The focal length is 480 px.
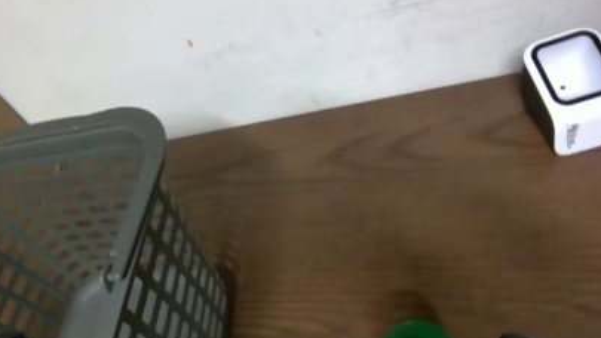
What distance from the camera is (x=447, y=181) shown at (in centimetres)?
61.7

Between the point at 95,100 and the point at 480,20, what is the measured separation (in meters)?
0.576

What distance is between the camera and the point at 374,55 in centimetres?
68.4

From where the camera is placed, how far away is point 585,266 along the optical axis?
511 mm

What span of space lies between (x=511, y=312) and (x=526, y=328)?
0.020 metres

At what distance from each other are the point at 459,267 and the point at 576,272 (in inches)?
4.37

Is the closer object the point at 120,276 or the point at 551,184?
the point at 120,276

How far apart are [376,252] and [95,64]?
490 millimetres

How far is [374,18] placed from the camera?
63.8 cm

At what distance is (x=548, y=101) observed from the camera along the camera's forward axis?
56.9cm

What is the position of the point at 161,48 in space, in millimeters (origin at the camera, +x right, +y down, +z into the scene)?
(-200, -173, 680)

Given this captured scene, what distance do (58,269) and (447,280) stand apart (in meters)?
0.469

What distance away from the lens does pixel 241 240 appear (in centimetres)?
64.6

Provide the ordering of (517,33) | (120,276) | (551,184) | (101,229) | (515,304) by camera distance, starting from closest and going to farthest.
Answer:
(120,276) → (515,304) → (101,229) → (551,184) → (517,33)

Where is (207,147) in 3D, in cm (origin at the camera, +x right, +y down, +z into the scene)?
(-15.3, -3.5, 77.9)

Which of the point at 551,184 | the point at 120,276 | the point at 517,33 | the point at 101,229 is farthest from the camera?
the point at 517,33

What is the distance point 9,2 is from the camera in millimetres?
628

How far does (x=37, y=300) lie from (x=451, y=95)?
24.15 inches

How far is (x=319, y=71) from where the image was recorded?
2.317 feet

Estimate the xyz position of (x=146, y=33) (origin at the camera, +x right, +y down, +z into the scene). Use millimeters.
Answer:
(-216, -189, 663)

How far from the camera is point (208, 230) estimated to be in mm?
671

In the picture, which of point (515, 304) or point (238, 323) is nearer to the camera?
point (515, 304)

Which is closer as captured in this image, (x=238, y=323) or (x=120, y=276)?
(x=120, y=276)
